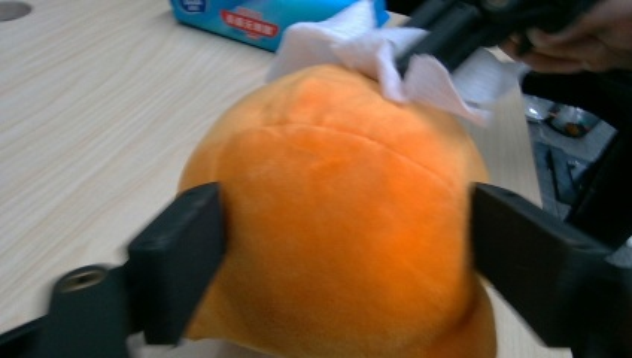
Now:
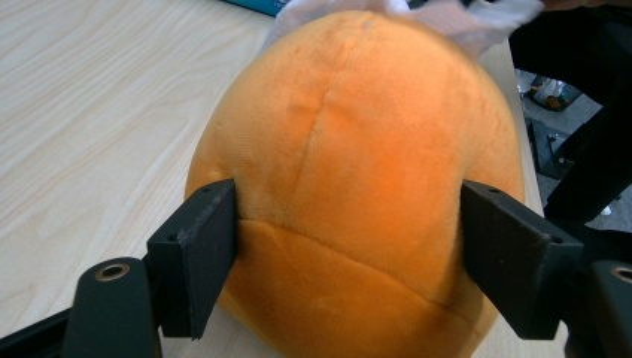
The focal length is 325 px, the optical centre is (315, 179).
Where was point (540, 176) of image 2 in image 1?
[559, 204]
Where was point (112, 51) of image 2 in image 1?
[146, 93]
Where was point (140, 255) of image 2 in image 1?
hidden
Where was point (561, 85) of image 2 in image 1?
[579, 112]
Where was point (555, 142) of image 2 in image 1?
[574, 169]
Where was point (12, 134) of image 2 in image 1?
[60, 171]
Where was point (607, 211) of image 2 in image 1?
out of view
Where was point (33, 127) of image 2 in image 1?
[77, 164]
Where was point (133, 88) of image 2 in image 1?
[164, 128]
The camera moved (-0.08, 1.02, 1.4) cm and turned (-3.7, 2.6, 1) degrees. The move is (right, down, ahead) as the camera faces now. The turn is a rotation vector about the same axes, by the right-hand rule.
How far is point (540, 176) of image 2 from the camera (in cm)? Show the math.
Same point in image 1: (559, 204)
Lens distortion: small
Without the rotation = (559, 204) rotated by (3.7, -2.6, -1) degrees = (536, 179)
Parallax in x = 536 - 540 = -4 px, too small to triangulate
Depth ≈ 117.4 cm
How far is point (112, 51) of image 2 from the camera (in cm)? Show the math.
Same point in image 1: (146, 93)
Lens distortion: small
Without the rotation = (146, 93) rotated by (3.7, -2.6, -1) degrees = (121, 71)
Parallax in y = 71 - 51 = 20 px
Pixels from centre = 71 - 179 = -108 px
Depth = (focal length × move down - pixels from centre × move ahead) / parallax = (325 × 1.02 - (-108) × 1.4) / 20 = (331.5 - (-151.2)) / 20 = 482.7 / 20 = 24.1 cm
